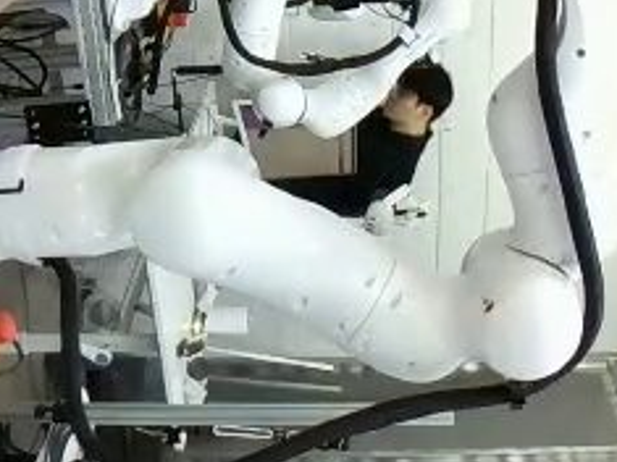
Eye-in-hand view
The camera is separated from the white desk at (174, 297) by 230.6 centimeters.
